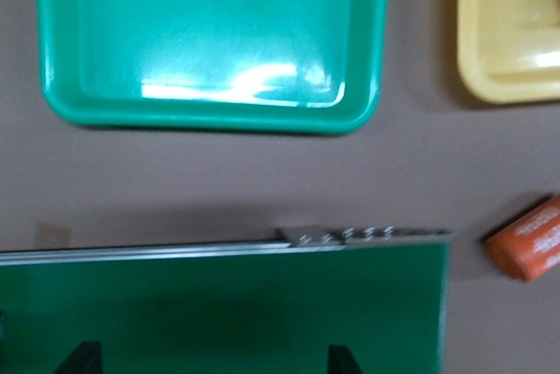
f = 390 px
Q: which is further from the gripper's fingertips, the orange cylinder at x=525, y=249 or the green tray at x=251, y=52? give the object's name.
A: the orange cylinder
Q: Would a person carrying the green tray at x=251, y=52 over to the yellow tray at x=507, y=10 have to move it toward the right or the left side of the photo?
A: right
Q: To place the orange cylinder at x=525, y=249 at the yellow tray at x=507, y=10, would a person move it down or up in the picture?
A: up
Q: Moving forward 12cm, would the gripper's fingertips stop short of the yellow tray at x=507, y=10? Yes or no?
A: yes
